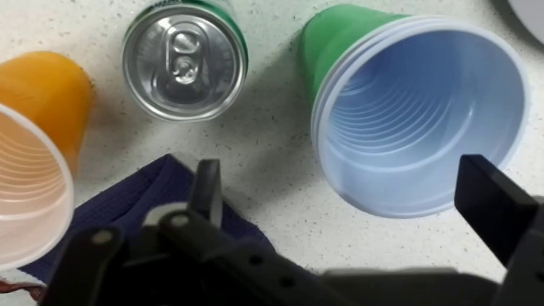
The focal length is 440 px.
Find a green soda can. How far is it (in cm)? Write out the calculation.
Pixel: (184, 58)
Edge pixels: (124, 73), (240, 31)
Size in pixels = √((240 - 124)² + (73 - 31)²) = 123 px
Real size ≈ 5.3 cm
Distance = focal length · real size / size in pixels = 440 · 5.3 / 123 = 19.0 cm
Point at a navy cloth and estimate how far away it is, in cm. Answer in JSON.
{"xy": [157, 186], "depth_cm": 31.9}
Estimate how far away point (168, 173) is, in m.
0.319
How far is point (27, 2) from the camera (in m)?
0.267
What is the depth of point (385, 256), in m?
0.392
